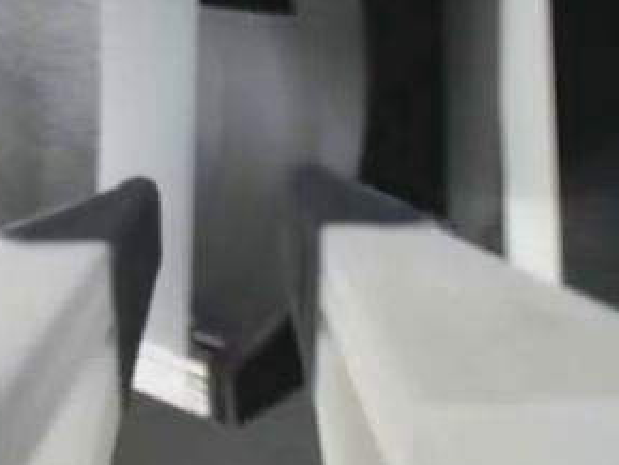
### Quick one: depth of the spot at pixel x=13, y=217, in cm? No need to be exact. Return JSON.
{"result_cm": 31}

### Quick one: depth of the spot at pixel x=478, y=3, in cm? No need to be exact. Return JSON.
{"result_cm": 20}

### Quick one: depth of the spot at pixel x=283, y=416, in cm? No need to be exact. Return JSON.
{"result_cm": 28}

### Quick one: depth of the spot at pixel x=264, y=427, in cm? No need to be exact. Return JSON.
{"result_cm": 29}

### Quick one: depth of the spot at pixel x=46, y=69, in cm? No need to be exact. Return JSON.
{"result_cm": 29}

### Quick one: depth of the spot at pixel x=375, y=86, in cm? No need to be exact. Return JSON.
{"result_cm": 18}

